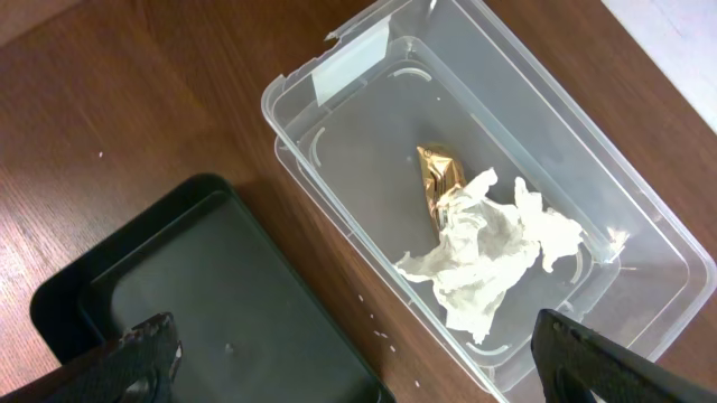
Prompt: Estimate from the photo: is the gold wrapper at <441, 168> more than 30 centimeters from the gripper's fingertips in a straight line?
Response: no

Prompt: Which direction, right or left, takes the gripper closer to the shallow black tray at <193, 263>?
Response: left

Prompt: In this photo, which way must the gold wrapper at <441, 168> travel vertically to reach the shallow black tray at <193, 263>: up or down?
Response: down

